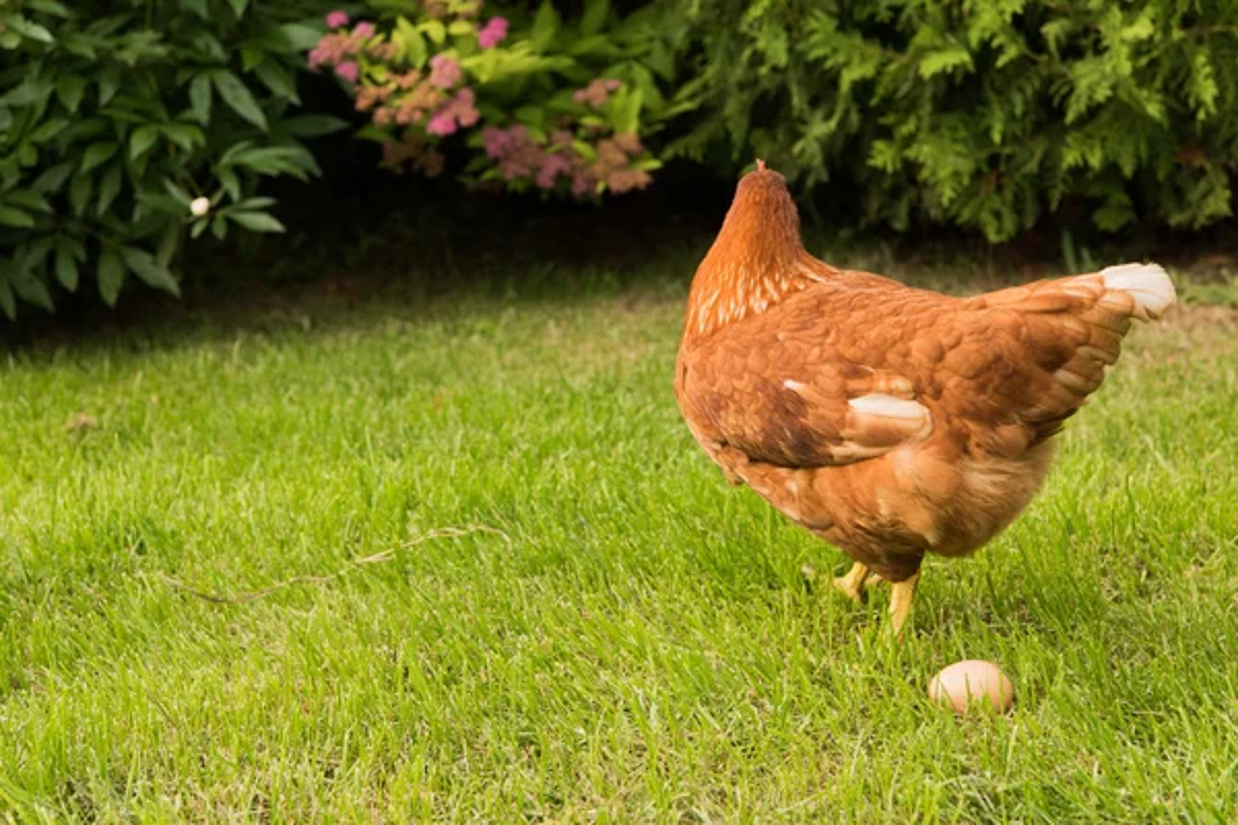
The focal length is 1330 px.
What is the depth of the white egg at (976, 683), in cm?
260.4
